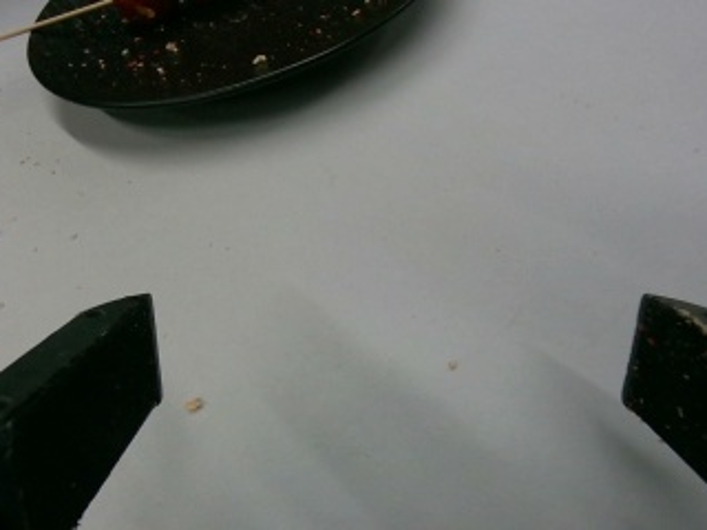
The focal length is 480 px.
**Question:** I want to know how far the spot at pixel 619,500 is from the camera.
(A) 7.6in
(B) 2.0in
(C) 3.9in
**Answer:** C

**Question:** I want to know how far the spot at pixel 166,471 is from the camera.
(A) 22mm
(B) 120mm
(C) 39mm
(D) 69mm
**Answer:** B

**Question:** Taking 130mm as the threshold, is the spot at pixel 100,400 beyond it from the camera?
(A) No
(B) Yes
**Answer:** A

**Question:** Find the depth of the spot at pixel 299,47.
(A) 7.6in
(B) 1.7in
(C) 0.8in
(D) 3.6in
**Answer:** A

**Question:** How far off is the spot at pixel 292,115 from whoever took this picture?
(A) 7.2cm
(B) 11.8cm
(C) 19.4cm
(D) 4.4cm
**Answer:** C

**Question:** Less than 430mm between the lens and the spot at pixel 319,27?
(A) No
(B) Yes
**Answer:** B

